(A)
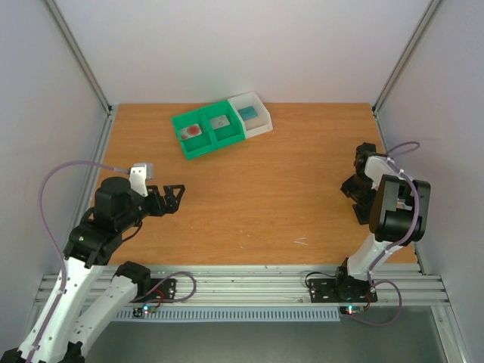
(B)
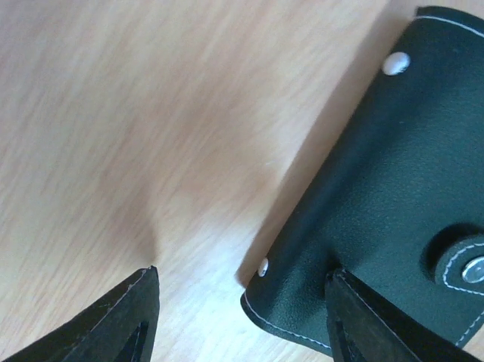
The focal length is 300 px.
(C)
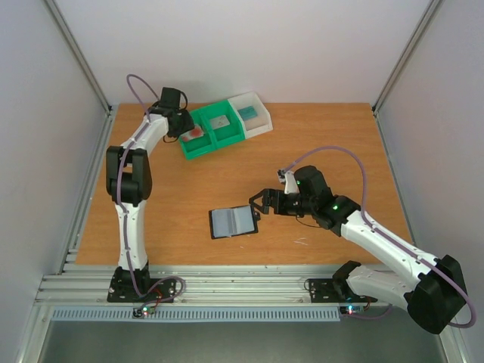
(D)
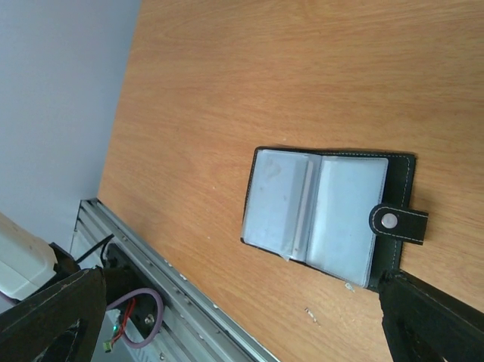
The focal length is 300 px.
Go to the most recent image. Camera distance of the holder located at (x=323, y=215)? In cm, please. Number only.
24.9
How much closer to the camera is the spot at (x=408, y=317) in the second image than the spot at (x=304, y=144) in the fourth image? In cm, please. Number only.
21.9
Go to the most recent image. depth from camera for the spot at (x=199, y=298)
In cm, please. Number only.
37.4
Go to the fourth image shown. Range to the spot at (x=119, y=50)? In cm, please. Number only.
65.0
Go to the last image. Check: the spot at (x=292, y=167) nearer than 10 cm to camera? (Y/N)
N.
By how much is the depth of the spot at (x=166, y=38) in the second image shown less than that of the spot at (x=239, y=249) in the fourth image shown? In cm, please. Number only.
24.4
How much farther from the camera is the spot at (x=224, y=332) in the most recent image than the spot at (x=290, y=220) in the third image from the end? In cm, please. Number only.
24.1
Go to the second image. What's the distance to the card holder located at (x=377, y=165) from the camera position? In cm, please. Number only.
7.7
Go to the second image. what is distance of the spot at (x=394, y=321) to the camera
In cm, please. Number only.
6.1
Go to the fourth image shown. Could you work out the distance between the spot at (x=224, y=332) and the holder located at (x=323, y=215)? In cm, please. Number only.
19.3
